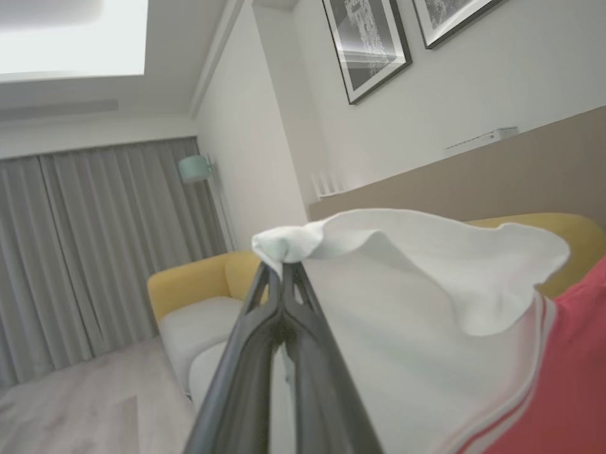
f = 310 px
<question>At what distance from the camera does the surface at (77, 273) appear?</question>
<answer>2736 millimeters</answer>
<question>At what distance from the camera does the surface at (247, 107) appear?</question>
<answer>2185 millimeters</answer>
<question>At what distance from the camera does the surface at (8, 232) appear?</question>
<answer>2510 millimeters</answer>
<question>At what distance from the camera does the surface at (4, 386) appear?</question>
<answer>2337 millimeters</answer>
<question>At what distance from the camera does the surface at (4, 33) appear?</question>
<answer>1804 millimeters</answer>
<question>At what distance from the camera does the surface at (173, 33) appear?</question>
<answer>2171 millimeters</answer>
